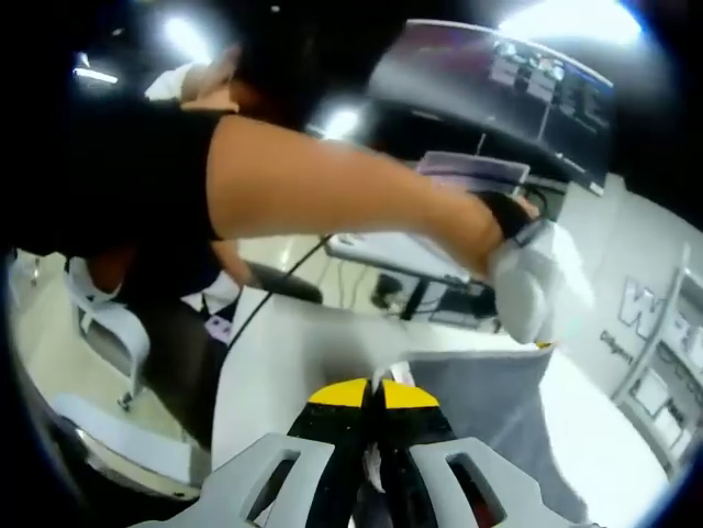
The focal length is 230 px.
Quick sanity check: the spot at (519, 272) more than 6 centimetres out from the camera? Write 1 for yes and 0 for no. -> 1
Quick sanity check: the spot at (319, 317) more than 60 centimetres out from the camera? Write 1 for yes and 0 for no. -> 0
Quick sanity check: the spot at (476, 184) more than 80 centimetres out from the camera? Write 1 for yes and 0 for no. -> 0
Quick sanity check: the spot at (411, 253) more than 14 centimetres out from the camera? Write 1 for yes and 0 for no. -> 1
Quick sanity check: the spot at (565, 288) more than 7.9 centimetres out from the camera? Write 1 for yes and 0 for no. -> 1
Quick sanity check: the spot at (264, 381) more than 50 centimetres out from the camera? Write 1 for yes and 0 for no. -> 0
